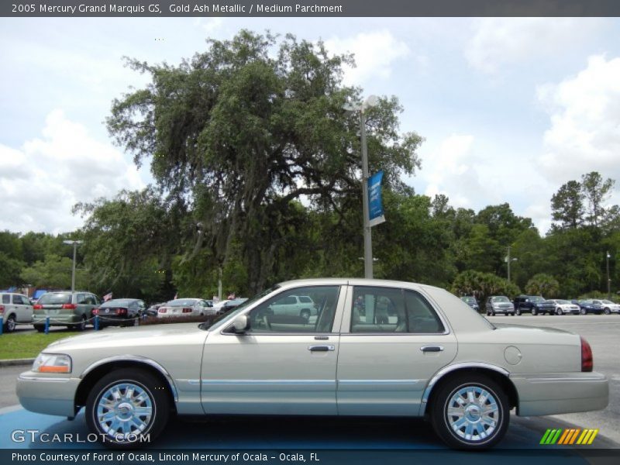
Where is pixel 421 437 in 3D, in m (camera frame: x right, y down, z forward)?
(1.13, 2.06, 5.63)

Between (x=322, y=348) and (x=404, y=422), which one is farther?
(x=404, y=422)

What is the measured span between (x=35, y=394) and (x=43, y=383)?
131 millimetres

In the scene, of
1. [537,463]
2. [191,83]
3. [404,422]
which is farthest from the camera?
[191,83]

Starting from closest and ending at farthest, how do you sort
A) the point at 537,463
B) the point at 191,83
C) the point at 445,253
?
the point at 537,463
the point at 191,83
the point at 445,253

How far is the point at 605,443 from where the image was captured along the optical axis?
574 centimetres

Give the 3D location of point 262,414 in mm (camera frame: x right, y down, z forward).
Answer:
(-441, 1680, 5172)

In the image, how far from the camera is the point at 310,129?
17.0m

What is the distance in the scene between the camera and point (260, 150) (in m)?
17.5

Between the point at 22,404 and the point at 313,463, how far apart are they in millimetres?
2763

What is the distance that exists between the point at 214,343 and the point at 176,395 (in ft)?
1.89

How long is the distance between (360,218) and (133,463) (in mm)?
16714

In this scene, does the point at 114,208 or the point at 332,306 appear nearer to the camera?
the point at 332,306

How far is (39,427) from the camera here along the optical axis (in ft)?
19.2

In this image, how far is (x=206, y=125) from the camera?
57.1ft

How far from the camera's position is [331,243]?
21750 mm

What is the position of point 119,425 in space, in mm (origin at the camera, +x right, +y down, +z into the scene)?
(-1727, 1748, 5078)

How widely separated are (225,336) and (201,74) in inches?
573

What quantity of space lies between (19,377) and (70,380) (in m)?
0.62

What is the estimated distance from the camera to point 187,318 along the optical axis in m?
22.0

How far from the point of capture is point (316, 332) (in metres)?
5.34

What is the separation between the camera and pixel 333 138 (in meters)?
16.9
